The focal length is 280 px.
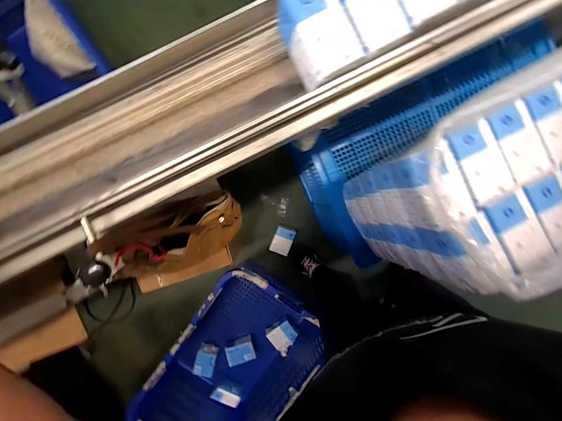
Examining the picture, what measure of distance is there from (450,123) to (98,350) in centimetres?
160.3

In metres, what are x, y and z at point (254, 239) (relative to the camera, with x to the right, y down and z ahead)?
(-0.130, 0.139, 1.364)

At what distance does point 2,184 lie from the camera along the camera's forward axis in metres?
0.428

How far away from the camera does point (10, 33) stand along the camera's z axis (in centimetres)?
104.1

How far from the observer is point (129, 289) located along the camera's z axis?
4.282 ft

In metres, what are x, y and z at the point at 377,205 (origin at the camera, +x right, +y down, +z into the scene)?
(0.207, -0.012, 0.608)

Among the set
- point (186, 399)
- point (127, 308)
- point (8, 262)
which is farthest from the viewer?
point (127, 308)

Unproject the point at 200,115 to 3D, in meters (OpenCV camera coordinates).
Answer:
(-0.126, -0.150, 0.442)

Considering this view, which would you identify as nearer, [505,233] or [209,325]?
[505,233]

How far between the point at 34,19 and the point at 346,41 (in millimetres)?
1279

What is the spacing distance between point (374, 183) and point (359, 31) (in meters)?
0.295

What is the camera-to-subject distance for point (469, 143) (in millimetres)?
404

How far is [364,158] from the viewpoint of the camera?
84.0 centimetres

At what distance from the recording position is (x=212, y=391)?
1279 mm

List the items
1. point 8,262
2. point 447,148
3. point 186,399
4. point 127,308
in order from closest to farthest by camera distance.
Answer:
point 447,148
point 8,262
point 186,399
point 127,308

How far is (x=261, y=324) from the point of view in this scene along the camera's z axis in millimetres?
1345

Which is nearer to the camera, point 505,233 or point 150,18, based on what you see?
point 505,233

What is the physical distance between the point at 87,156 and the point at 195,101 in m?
0.188

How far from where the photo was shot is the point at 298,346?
1.310 meters

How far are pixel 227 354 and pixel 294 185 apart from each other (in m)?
0.845

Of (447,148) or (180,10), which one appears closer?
(447,148)

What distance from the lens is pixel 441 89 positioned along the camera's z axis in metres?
0.824
